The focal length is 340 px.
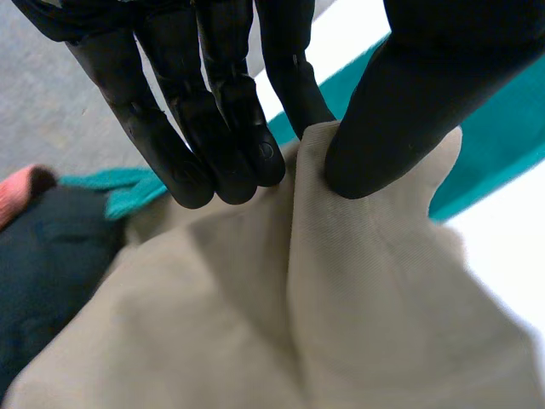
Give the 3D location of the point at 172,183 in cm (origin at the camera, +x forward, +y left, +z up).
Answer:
(12.1, 3.6, 0.9)

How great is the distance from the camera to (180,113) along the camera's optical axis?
0.125m

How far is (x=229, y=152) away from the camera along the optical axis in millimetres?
123

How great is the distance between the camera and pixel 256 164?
5.14 inches

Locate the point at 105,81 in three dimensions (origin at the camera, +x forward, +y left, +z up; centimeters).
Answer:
(11.0, 5.6, 4.2)

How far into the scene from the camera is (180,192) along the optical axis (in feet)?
0.400

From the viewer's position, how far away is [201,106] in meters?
0.124

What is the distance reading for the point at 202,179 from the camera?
0.122 meters

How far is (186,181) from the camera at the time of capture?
120 millimetres

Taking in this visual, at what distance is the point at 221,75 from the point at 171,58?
0.024 metres

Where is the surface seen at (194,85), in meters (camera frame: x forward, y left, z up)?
(0.126, 0.030, 0.046)

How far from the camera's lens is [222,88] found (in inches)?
5.33

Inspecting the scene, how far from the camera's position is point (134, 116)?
119mm
